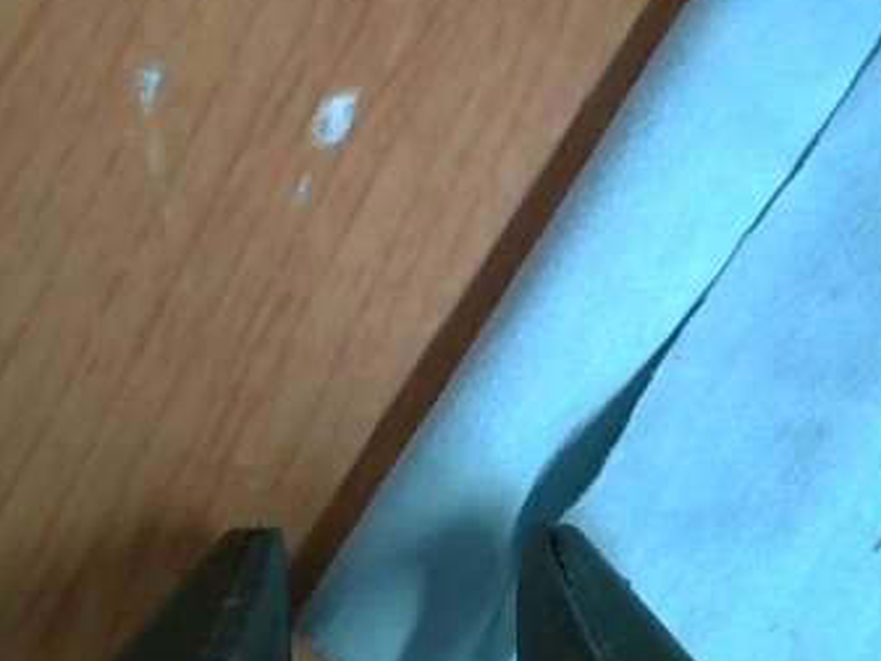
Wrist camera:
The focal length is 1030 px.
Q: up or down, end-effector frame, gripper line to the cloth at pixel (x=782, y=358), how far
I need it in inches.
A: Up 0.5 inches
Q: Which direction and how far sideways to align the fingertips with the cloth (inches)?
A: Right 1.6 inches
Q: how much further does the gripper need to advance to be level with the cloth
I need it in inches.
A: ~0.8 inches
